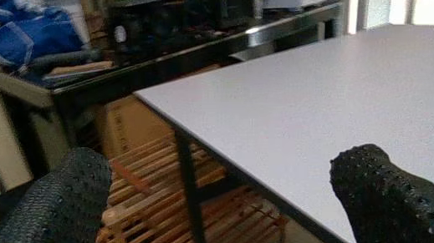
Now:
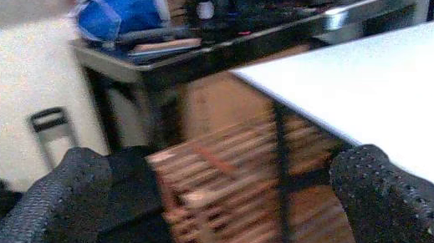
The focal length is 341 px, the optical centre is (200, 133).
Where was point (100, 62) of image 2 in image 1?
[15, 86]
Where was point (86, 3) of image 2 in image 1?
out of view
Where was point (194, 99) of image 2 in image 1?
[113, 119]
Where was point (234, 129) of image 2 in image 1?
[152, 146]
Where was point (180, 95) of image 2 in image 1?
[98, 116]
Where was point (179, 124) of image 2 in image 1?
[99, 144]
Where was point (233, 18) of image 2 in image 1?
[147, 41]
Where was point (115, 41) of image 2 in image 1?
[29, 64]
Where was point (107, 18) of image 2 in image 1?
[19, 42]
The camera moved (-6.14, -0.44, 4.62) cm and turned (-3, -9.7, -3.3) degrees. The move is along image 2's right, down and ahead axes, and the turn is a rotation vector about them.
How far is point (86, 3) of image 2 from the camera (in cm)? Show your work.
Match in image 1: out of view, so can't triangulate
Depth ≈ 107.9 cm
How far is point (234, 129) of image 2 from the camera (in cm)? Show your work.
Match in image 1: (152, 146)
Lens distortion: small
Without the rotation = (152, 146) rotated by (3, 9.7, 3.3) degrees = (210, 127)
Parallax in x = 210 - 234 = -24 px
Pixels from centre = 210 - 200 = 10 px
Depth = (focal length · move right - pixels from centre · move ahead) / parallax = (341 · (-6.14) - 10 · 4.62) / (-24) = (-2093.74 - 46.2) / (-24) = -2139.94 / (-24) = 89.2 cm
